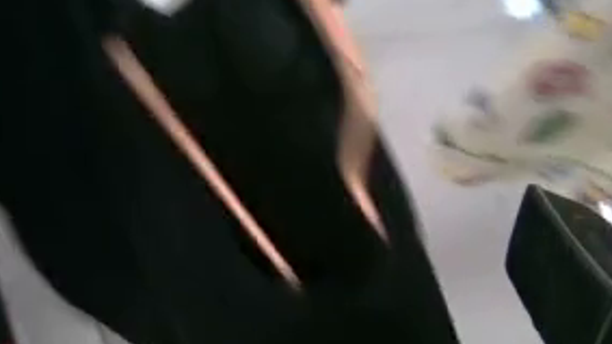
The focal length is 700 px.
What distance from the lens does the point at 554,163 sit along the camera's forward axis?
703 millimetres

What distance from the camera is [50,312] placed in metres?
0.83

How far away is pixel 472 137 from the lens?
68.1cm

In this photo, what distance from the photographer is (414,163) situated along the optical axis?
4.674ft

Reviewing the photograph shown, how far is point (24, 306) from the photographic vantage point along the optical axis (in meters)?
0.81

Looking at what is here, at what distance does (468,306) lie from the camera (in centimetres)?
134.8

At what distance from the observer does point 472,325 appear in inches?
52.45

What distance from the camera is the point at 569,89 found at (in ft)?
2.06

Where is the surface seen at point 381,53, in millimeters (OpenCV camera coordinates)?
(150, -245, 1517)

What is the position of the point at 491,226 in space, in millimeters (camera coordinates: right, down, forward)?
(360, 110, 1444)

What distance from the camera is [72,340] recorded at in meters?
0.82
